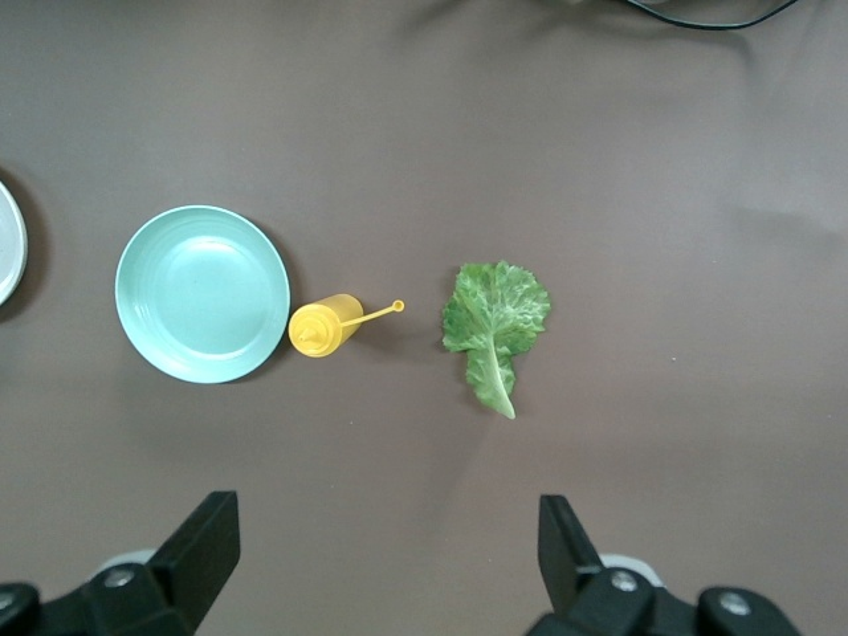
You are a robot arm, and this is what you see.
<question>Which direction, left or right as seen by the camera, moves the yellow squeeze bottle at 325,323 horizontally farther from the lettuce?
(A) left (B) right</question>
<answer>(A)</answer>
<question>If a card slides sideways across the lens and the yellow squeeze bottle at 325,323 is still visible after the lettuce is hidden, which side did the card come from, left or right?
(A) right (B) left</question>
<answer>(A)</answer>
